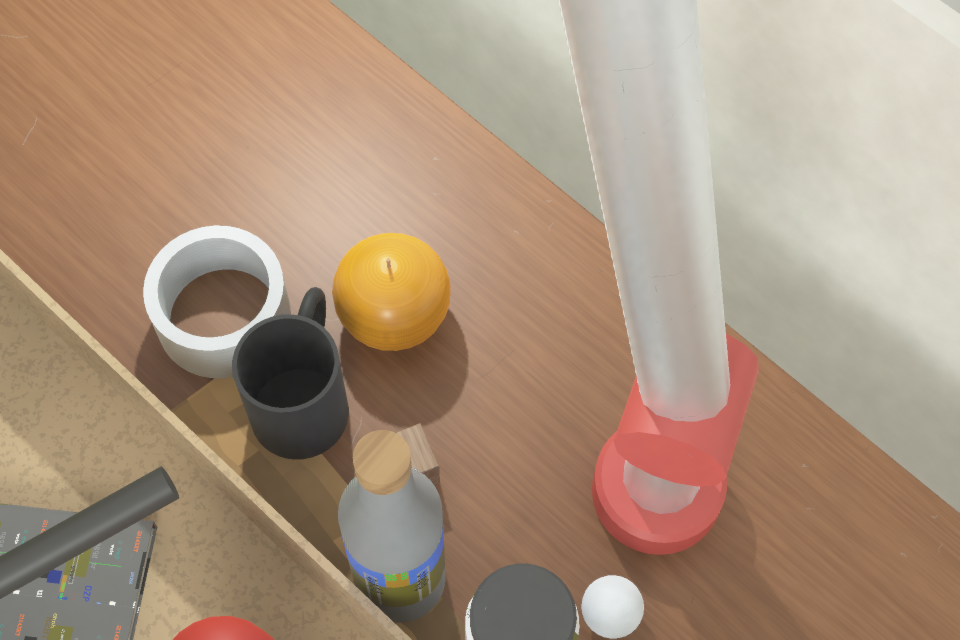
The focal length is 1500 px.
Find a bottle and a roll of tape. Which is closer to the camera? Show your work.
Bottle: pixel (393, 529), depth ≈ 82.5 cm
Roll of tape: pixel (195, 263), depth ≈ 106.0 cm
Comparison: 82.5 < 106.0
Closer to the camera: bottle
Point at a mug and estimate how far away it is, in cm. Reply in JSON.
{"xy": [292, 378], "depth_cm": 104.0}
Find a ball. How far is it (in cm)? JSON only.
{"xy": [612, 606], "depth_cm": 93.9}
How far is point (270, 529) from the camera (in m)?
0.96
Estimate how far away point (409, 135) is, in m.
1.13
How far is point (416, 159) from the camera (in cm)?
112.3
